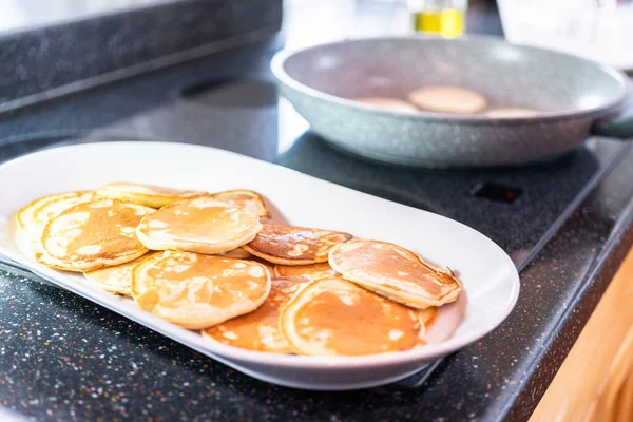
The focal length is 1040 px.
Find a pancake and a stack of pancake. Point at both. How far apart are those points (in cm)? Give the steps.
Pancake: at (348, 321), depth ~ 65.8 cm
Stack of pancake: at (241, 268), depth ~ 70.6 cm
Offset in the image plane ~ 7.8 cm
Depth offset = 70.6 - 65.8 = 4.8 cm
Total distance = sqrt(offset in the image plane**2 + depth offset**2) = sqrt(7.8**2 + 4.8**2) = 9.2 cm
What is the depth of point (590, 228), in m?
0.91
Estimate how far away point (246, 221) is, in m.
0.75
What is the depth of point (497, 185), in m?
1.00
